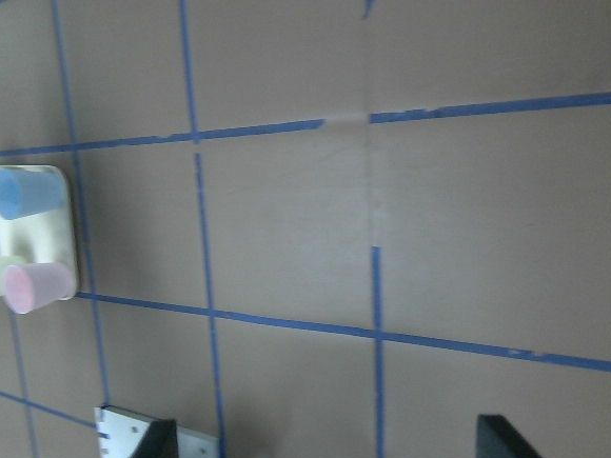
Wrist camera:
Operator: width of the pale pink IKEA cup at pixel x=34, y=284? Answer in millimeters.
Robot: 67 millimeters
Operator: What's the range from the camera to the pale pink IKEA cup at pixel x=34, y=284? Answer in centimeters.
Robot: 74 centimeters
